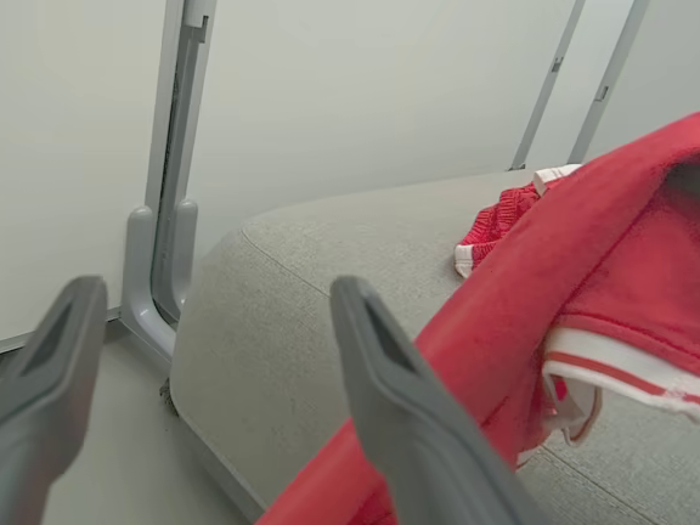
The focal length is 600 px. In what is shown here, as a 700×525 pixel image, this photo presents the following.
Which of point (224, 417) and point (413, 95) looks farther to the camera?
point (413, 95)

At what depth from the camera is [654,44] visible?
1362 mm

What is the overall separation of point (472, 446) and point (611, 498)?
1.166 ft

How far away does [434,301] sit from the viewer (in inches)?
19.46

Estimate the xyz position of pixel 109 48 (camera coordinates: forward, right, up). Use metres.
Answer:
(0.648, -0.277, 0.251)

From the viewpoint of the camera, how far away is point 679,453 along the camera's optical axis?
39.7cm

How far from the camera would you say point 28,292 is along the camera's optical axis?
2.318 ft

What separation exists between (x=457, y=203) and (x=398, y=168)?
21.08 inches

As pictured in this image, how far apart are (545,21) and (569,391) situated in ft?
4.353

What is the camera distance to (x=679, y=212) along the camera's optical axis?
0.681 ft

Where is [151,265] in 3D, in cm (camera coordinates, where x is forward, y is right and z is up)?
(86.5, -29.9, -0.4)

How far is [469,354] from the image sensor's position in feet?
0.655

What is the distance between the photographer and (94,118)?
67.2 cm

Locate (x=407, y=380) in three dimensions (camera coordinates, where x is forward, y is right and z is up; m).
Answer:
(0.076, 0.007, -0.014)

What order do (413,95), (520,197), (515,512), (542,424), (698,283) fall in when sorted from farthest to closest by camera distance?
(413,95), (520,197), (542,424), (698,283), (515,512)

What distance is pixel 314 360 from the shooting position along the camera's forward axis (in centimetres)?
48.7

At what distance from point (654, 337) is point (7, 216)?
0.664m

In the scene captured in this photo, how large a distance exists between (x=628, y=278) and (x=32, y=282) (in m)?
0.700

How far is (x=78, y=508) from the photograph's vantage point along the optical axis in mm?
619

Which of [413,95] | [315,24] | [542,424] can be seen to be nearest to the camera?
[542,424]

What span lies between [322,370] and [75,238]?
1.411 ft

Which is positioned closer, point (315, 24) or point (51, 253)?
point (51, 253)

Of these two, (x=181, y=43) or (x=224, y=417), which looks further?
(x=181, y=43)
